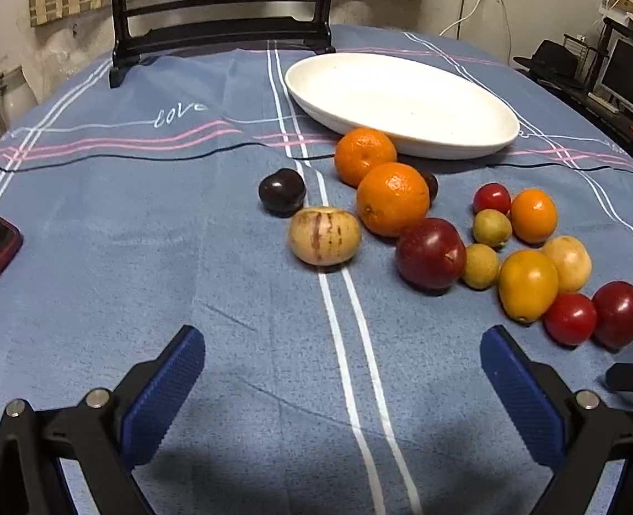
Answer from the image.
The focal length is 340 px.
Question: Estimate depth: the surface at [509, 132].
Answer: The distance between the lens and the surface at [509, 132] is 284 mm.

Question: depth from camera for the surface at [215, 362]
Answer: Looking through the camera, the surface at [215, 362] is about 145 mm away.

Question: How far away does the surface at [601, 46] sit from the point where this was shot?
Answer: The depth of the surface at [601, 46] is 907 mm.

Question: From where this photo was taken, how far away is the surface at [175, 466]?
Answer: The distance between the lens and the surface at [175, 466] is 110 mm.

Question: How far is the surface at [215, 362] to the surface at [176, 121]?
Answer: The real-world distance between the surface at [215, 362] and the surface at [176, 121] is approximately 248 mm.

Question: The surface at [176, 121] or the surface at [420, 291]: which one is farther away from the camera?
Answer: Between the surface at [176, 121] and the surface at [420, 291], the object deeper in the scene is the surface at [176, 121].

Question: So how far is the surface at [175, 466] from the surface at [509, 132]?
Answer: distance from the surface at [175, 466] to the surface at [509, 132] is roughly 369 mm

